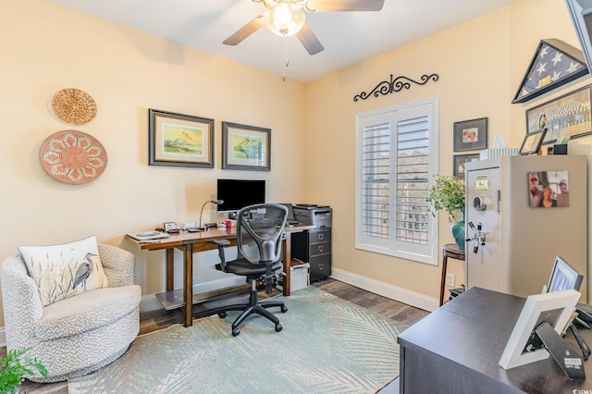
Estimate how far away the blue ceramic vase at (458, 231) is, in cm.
236.1
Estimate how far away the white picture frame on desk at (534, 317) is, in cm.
80.5
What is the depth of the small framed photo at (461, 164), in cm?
273.8
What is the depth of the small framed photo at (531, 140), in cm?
178.2
